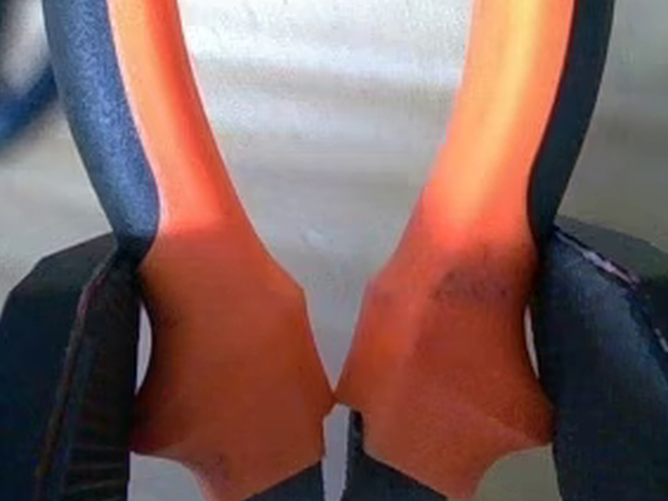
camera-to-spot at pixel <175, 424> distance: 3.5 inches
camera-to-spot at pixel <97, 183> distance: 3.4 inches
the spot at pixel <400, 154> distance from viewpoint: 5.9 inches
range to the spot at pixel <102, 86>: 3.3 inches
the spot at pixel <409, 414> z-depth: 3.6 inches
the spot at pixel <249, 464> camera distance: 3.6 inches
distance camera to the spot at pixel <291, 15>: 6.3 inches
